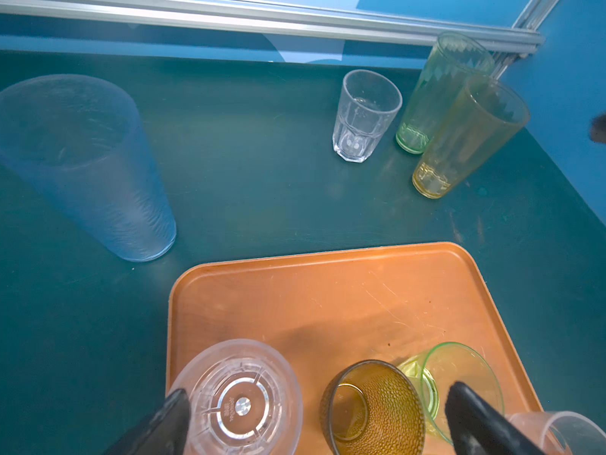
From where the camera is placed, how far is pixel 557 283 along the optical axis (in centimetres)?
36.1

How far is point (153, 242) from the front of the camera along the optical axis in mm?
259

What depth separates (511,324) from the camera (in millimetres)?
313

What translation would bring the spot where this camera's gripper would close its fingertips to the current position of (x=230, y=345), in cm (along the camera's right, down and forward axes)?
(-5.3, 1.6, 8.1)

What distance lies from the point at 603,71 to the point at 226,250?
74.7 cm

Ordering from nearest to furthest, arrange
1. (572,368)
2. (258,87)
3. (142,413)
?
(142,413)
(572,368)
(258,87)

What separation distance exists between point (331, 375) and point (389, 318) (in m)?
0.092

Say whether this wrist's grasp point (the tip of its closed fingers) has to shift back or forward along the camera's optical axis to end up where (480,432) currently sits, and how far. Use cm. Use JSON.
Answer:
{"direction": "back", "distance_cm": 2.4}

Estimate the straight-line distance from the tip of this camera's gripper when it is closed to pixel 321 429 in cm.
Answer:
17.5

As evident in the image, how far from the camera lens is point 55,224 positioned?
0.278 metres

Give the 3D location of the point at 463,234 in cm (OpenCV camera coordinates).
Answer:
(24.5, 1.1, 37.5)

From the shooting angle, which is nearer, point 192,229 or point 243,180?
point 192,229

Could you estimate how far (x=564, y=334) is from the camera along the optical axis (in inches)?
12.53

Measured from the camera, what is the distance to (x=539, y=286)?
351 mm

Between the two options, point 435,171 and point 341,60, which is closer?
point 435,171

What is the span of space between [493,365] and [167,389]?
350 mm

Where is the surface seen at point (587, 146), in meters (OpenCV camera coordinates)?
(0.571, -0.152, 0.494)

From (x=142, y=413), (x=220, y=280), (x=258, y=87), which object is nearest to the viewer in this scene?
(x=142, y=413)

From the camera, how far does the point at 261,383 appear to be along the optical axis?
0.744ft

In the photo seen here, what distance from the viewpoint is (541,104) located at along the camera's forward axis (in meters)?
0.569

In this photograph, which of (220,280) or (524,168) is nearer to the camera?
(220,280)

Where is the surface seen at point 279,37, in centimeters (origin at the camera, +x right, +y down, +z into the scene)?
(-3.8, -30.5, 47.6)

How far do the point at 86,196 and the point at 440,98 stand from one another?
16.29 inches

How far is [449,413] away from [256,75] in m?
0.505

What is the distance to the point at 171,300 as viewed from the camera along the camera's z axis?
0.248 m

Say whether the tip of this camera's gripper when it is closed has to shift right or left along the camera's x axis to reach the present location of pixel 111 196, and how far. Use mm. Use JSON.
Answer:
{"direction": "left", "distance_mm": 137}

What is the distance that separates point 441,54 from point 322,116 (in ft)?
0.603
